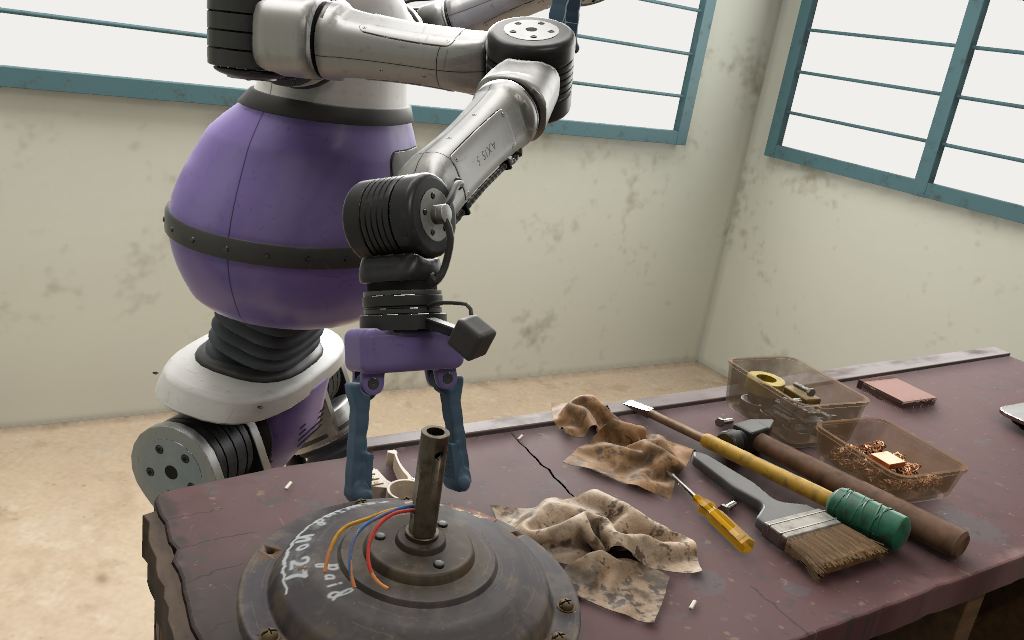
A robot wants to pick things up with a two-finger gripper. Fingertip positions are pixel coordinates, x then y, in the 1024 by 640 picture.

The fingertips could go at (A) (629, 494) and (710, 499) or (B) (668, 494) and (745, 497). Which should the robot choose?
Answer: A

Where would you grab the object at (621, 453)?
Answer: [[659, 504], [699, 486]]

